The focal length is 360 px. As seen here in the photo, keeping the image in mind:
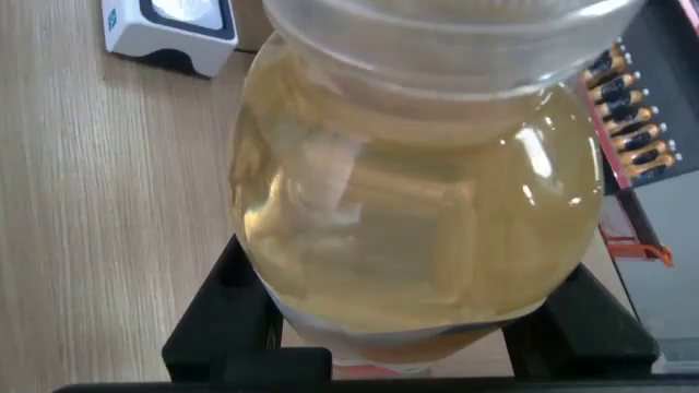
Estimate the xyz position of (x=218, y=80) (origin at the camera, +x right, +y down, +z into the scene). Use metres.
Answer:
(-0.162, -0.140, 0.441)

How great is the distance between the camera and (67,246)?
27.9 centimetres

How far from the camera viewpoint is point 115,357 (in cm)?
27.7

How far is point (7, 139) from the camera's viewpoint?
0.275m

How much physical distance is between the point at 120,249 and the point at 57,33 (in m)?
0.211

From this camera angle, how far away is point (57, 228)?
278 mm

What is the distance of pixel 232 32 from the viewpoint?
15.17 inches

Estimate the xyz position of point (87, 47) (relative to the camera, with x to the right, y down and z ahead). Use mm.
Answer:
(-254, -141, 342)

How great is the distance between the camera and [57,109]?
306 millimetres

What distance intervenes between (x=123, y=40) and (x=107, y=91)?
0.165 ft

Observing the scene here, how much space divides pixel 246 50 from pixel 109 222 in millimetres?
295

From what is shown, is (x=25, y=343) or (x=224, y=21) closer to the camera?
(x=25, y=343)

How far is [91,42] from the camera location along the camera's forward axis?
0.346 meters

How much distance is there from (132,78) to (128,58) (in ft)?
0.075

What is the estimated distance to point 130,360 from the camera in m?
0.283

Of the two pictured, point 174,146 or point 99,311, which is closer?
point 99,311

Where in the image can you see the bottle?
(415, 218)

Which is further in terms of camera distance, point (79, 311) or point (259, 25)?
point (259, 25)
